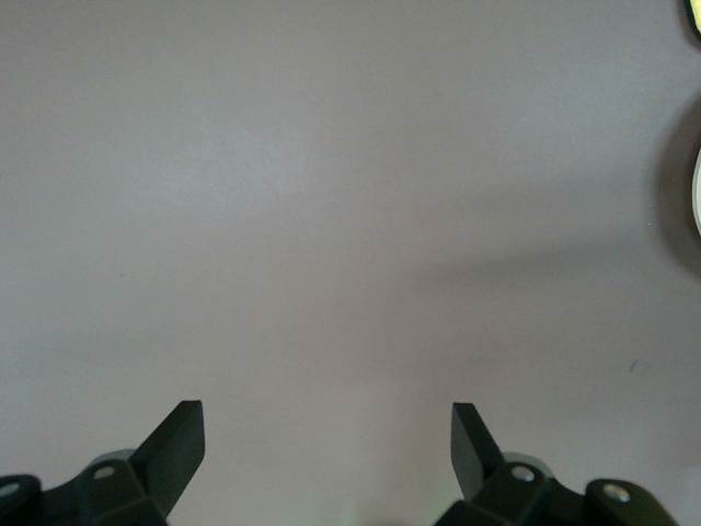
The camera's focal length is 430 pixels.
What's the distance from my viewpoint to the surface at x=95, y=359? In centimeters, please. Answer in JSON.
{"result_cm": 65.2}

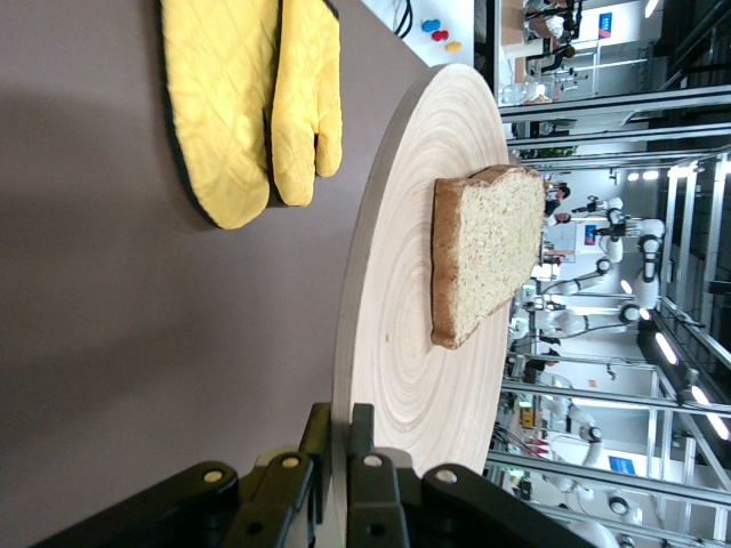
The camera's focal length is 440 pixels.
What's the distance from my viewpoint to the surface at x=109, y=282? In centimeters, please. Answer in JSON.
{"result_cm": 26.5}

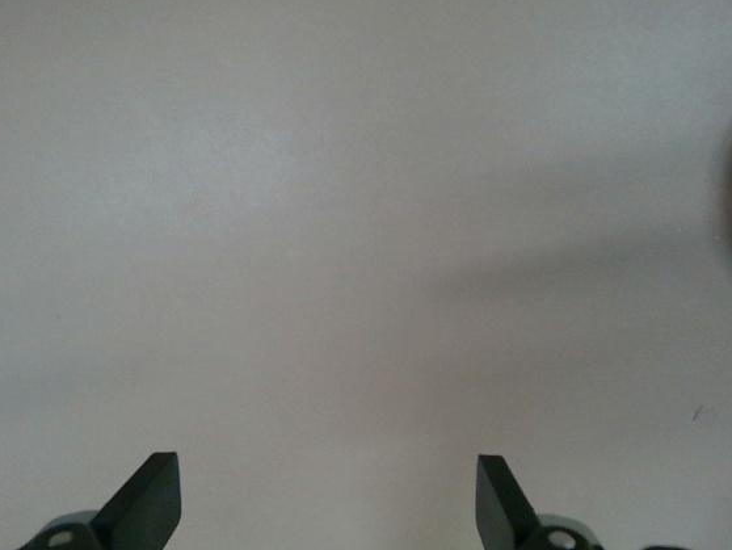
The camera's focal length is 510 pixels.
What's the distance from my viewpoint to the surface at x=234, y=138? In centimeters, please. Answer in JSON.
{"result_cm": 53.9}

